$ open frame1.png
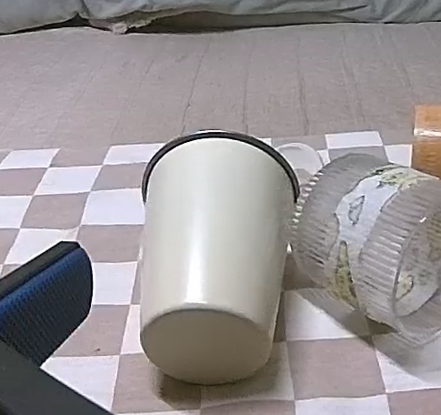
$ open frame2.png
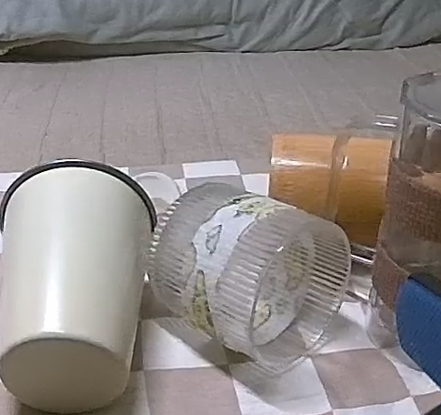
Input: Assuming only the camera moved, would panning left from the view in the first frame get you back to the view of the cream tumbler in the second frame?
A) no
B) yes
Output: A
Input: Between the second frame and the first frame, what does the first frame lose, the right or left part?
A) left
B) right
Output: B
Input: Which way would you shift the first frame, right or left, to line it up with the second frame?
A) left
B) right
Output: A
